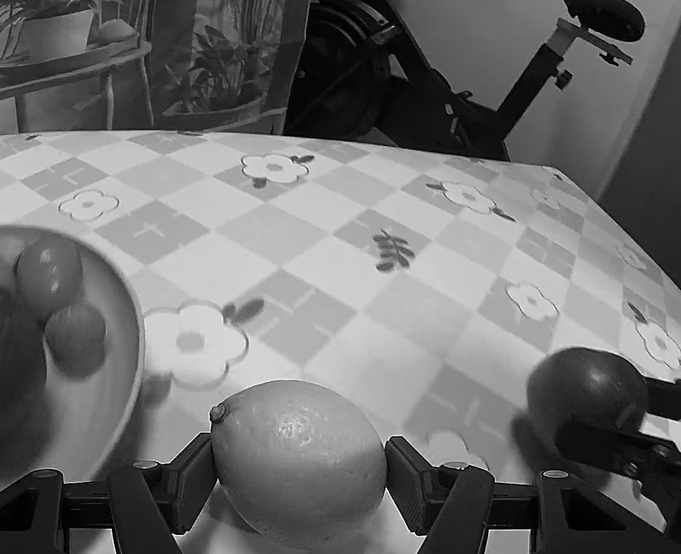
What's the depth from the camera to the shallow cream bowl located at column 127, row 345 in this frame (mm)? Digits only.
183
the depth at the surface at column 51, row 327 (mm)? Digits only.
168
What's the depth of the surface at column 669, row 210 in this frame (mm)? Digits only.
688
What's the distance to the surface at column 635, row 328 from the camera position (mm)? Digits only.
325
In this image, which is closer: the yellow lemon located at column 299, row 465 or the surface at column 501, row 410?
yellow lemon located at column 299, row 465
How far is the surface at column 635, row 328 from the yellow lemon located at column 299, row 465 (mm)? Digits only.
332
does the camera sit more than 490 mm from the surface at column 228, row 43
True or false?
true
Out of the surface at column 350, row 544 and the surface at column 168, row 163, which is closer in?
surface at column 350, row 544
